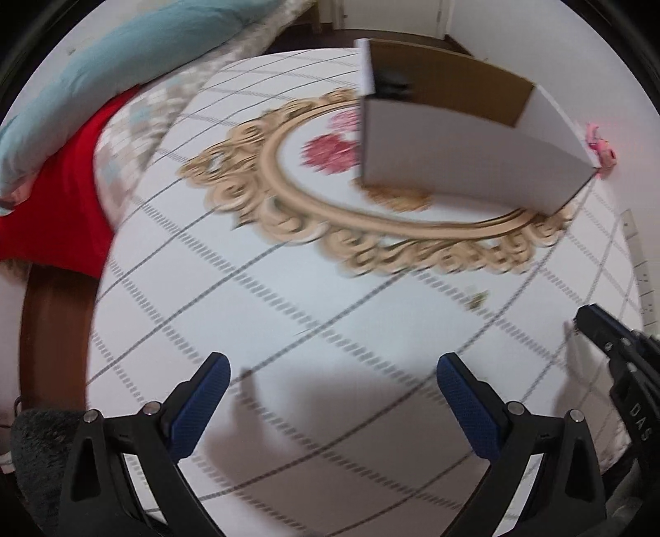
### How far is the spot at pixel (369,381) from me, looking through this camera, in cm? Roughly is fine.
Roughly 13 cm.

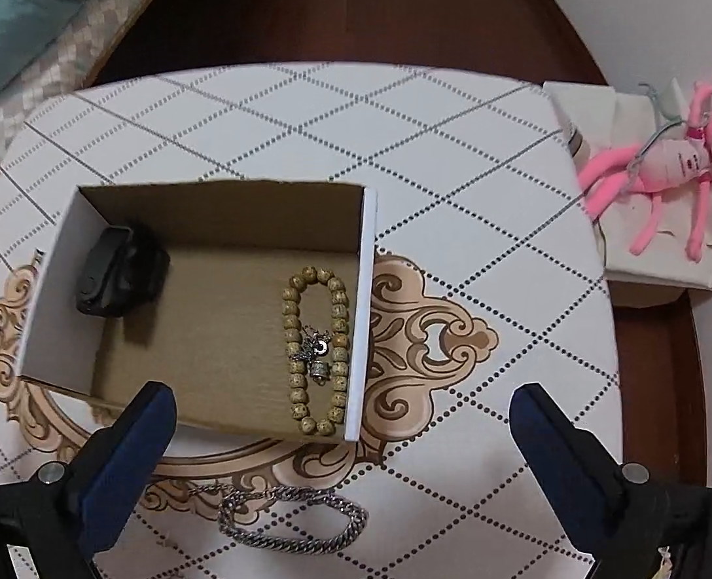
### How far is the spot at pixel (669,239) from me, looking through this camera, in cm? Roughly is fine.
Roughly 55 cm.

